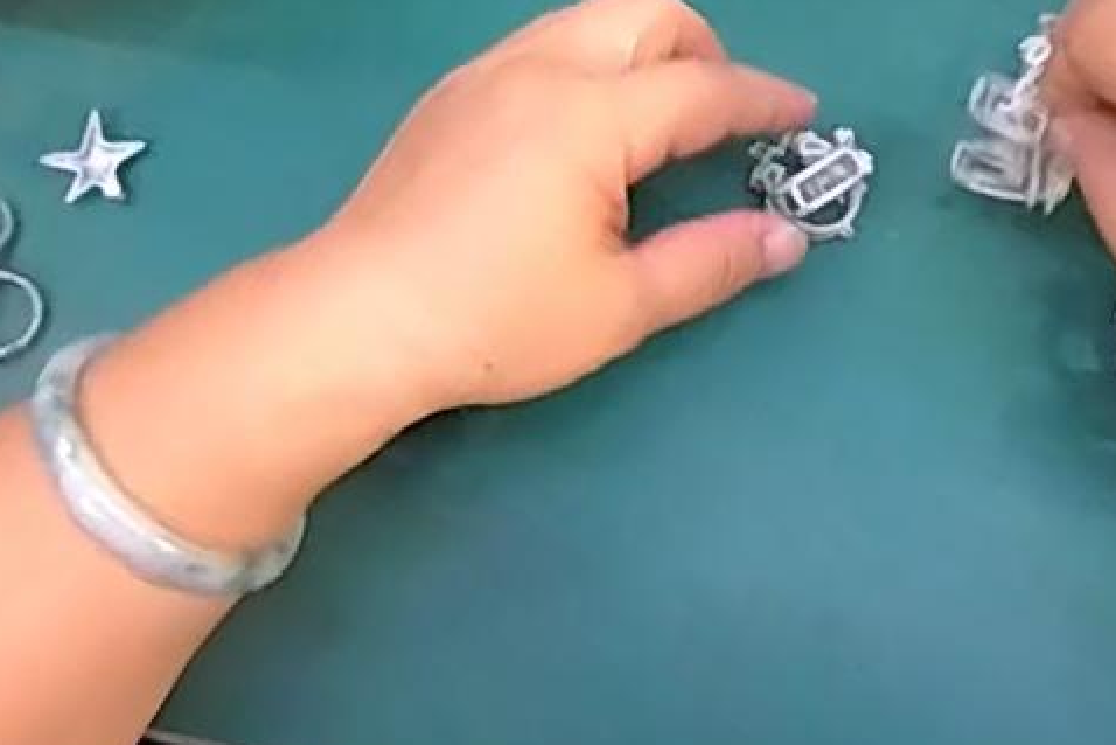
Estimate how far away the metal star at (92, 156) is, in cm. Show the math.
Endpoints: (66, 203), (136, 139)
Real span ≈ 2.6 cm
Span in the image = √((136 − 66)² + (203 − 139)²) = 95 px
Focal length ≈ 1330 px
Depth = focal length × real span ÷ span in the image = 1330 × 2.6 ÷ 95 = 36.4 cm
